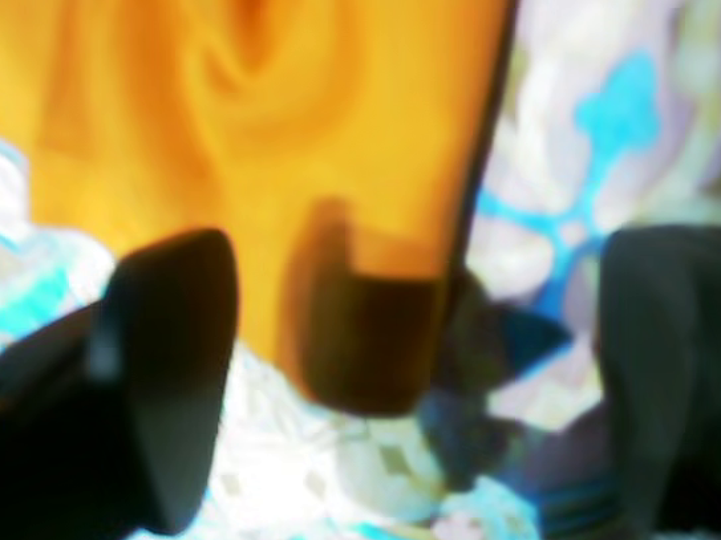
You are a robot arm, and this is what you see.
(1) The surface at (43,100) vs the surface at (377,292): is the first one farther from the camera? Answer yes or no.
Solution: Yes.
(2) Which is nearer to us in this shot, the surface at (295,522) or the surface at (436,216)? Reply in plain English.
Solution: For the surface at (295,522) versus the surface at (436,216), closer to the camera is the surface at (436,216).
(3) Is the gap between the camera and the surface at (377,305) smaller than 30 cm? Answer yes or no.
Solution: Yes.
(4) How far away does the surface at (148,41) sit from the point where this was shot? Reply in plain English.
Solution: The surface at (148,41) is at a depth of 16.2 cm.
(5) how far away is the surface at (101,155) from the surface at (148,41)
Reply in plain English.
Solution: The actual distance between the surface at (148,41) and the surface at (101,155) is close to 3.6 cm.
